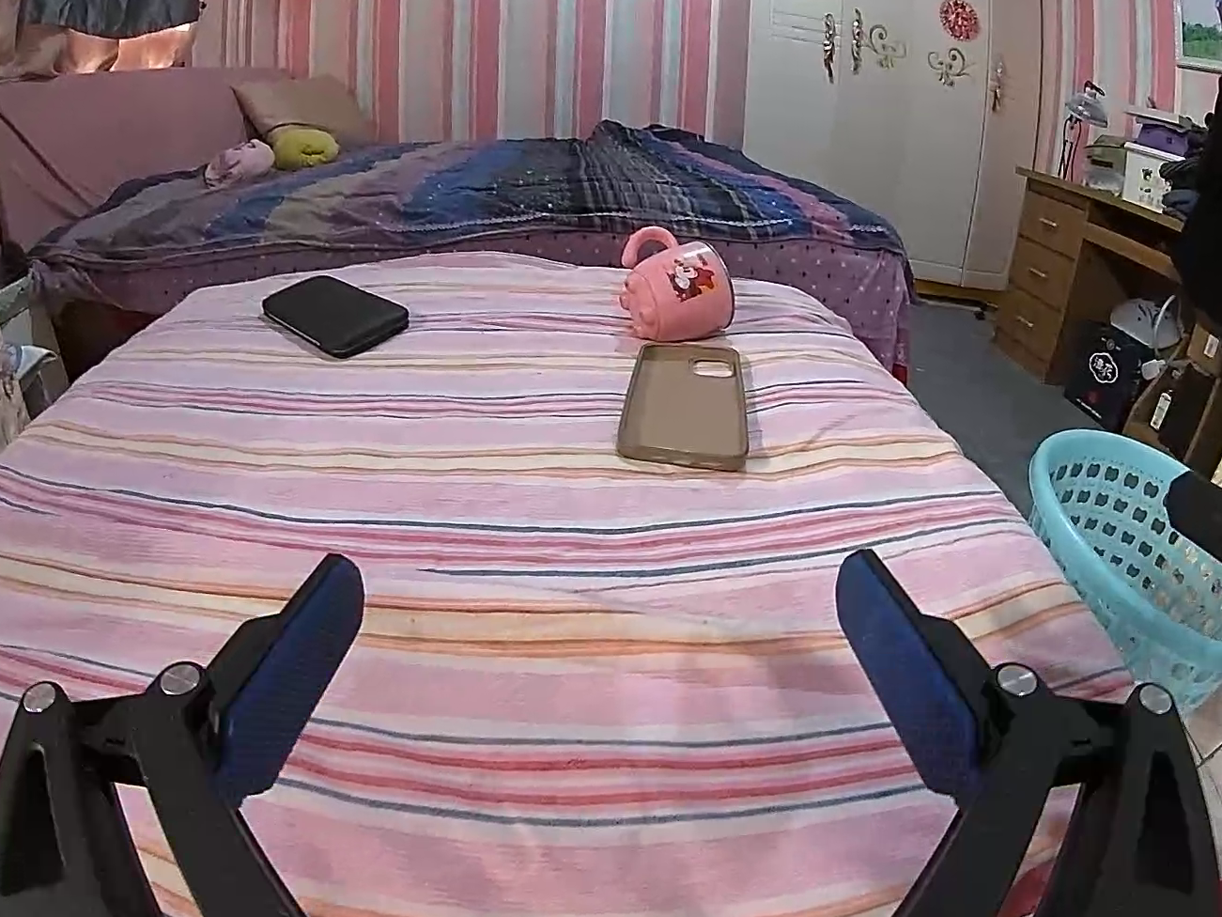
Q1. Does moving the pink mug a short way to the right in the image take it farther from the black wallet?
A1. yes

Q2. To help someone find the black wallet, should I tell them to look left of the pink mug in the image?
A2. yes

